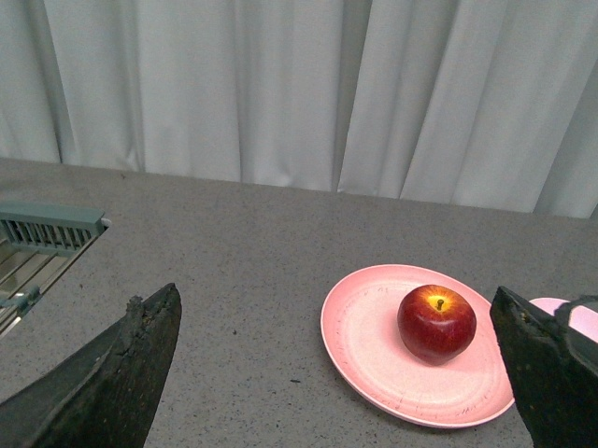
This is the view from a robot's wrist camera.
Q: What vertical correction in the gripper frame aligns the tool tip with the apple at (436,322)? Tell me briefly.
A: Move 0.207m down.
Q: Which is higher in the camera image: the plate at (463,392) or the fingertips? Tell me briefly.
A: In the camera image, the fingertips appear higher than the plate at (463,392).
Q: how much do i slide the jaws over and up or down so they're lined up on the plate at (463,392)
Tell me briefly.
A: Approximately 0.165m to the right and 0.277m down.
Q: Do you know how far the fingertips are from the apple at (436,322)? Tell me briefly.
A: 0.320m.
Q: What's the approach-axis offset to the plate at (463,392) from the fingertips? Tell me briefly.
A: 0.173m from the fingertips.
